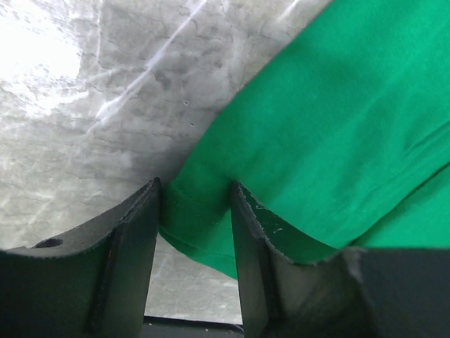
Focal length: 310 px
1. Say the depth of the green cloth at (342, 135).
Roughly 15.2 centimetres
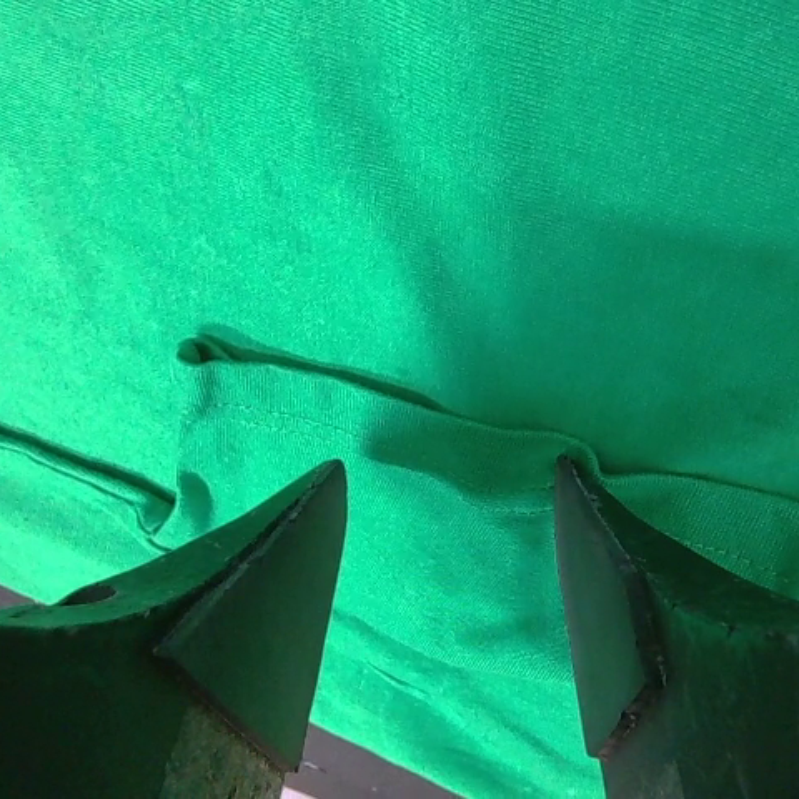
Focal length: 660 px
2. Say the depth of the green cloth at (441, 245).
Roughly 12.3 centimetres
